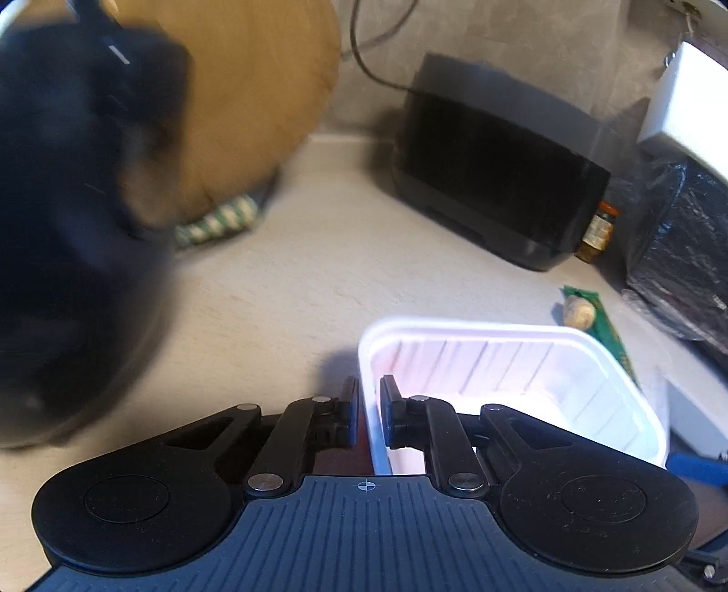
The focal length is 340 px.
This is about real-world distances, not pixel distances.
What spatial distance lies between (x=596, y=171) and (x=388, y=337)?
13.98 inches

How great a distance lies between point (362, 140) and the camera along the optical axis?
1.771 feet

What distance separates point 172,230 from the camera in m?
0.130

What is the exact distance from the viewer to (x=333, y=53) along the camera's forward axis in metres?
0.275

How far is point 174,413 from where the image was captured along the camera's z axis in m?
0.159

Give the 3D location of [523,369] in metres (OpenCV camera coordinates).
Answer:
(0.103, 0.045, 0.204)

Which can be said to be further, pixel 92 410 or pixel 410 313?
pixel 410 313

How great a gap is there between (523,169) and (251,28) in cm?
32.6

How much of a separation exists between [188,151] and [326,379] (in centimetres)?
21.5

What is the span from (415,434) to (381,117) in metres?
0.583

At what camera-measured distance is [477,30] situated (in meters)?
0.529

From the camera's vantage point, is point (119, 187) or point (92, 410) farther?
point (92, 410)

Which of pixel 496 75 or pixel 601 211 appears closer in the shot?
pixel 496 75

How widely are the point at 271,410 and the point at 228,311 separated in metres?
0.088

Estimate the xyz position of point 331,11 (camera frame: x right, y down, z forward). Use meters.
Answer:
(-0.036, -0.299, 0.254)

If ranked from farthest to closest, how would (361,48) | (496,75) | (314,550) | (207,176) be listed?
(361,48)
(496,75)
(207,176)
(314,550)

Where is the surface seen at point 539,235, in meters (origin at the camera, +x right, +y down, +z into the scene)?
(0.213, -0.081, 0.375)

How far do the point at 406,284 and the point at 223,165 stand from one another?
7.90 inches

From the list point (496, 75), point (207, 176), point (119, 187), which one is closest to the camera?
point (119, 187)

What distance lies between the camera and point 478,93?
33.2 centimetres

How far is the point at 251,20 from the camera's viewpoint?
0.709ft

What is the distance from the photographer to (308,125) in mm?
294

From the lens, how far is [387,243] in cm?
37.4
